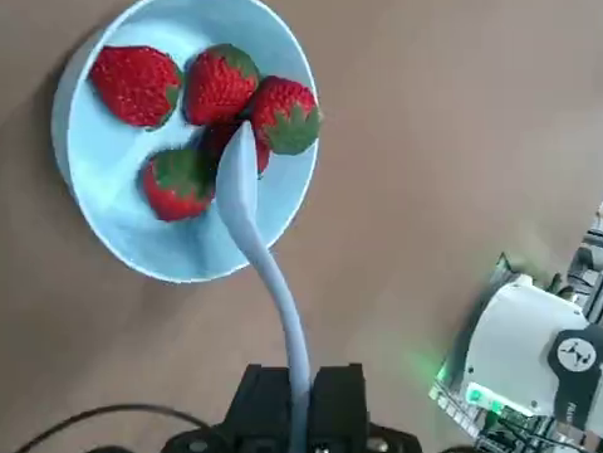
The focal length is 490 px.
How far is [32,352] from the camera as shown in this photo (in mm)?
224

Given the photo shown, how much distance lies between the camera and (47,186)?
0.685 ft

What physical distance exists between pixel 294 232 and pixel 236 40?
0.438ft

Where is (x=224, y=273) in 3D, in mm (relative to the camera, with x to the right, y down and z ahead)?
(-34, 21, 222)

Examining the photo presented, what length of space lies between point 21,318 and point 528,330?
49.7 cm

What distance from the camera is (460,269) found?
1.684 ft

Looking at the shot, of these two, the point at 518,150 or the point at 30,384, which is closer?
the point at 30,384

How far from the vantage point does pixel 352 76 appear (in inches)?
12.45

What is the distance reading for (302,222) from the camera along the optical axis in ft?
1.055

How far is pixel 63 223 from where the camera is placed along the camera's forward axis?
21.7 centimetres

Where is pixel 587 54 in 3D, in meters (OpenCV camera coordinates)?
(0.372, -0.224, 0.607)

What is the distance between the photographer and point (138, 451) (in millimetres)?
280

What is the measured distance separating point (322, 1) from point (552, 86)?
1.298 feet

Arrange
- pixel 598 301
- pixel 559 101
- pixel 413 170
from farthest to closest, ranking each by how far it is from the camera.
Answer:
pixel 598 301, pixel 559 101, pixel 413 170

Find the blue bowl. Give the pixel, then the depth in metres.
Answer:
(181, 130), 0.233 metres

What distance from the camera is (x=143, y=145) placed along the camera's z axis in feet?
0.734

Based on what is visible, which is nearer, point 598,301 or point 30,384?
point 30,384

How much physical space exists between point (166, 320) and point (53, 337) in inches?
2.23
